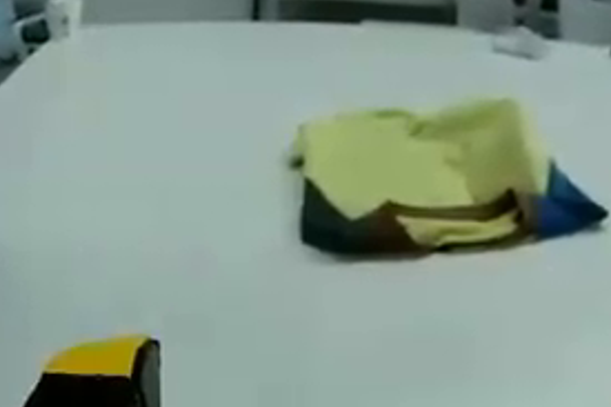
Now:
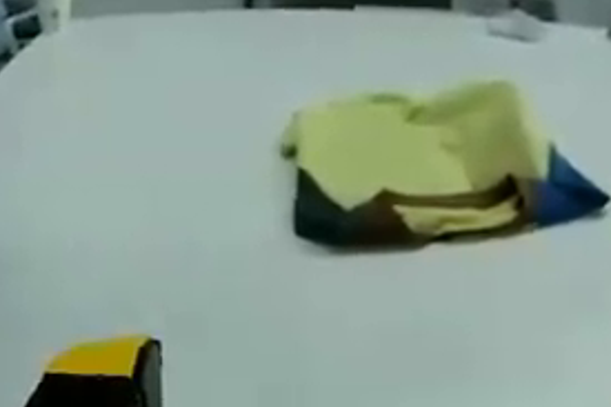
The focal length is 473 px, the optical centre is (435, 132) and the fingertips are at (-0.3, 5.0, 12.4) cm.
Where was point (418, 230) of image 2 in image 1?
[421, 240]
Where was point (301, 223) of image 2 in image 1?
[307, 231]
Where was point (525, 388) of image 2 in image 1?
[523, 391]
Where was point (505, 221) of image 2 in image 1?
[505, 233]
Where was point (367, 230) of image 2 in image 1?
[371, 239]
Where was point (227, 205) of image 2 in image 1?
[234, 213]
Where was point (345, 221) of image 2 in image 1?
[350, 230]
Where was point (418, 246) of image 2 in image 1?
[420, 256]
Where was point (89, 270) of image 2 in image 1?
[95, 272]
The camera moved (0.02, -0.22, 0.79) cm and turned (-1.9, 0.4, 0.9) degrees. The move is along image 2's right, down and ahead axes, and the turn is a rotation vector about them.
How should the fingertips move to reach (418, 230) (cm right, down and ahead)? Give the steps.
Same point in image 1: (421, 240)
Lens distortion: small
Without the rotation = (421, 240) rotated by (1.9, -0.4, -0.9) degrees = (419, 224)
Disparity in y = 224 - 230 = -6 px, too small to triangulate
Depth ≈ 33.1 cm
Right of the camera = (x - centre x) * depth / focal length = (418 - 435) * 33.1 / 473 = -1.2 cm
Down from the camera = (y - centre y) * depth / focal length = (230 - 132) * 33.1 / 473 = 6.9 cm
Offset = (right, down, depth) - fingertips = (-1.2, 6.9, 33.1) - (-0.3, 5.0, 12.4) = (-0.9, 1.9, 20.7) cm
Is that point where the fingertips would close? no
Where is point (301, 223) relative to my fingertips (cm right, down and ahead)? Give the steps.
Same point in image 1: (307, 231)
Lens distortion: small
Without the rotation = (307, 231) rotated by (1.9, -0.4, -0.9) degrees = (306, 217)
Disparity in y = 217 - 223 = -6 px, too small to triangulate
Depth ≈ 32.2 cm
Right of the camera ≈ -9.5 cm
Down from the camera ≈ 6.5 cm
Offset = (right, down, depth) - fingertips = (-9.5, 6.5, 32.2) - (-0.3, 5.0, 12.4) = (-9.2, 1.5, 19.8) cm
Is that point where the fingertips would close? no
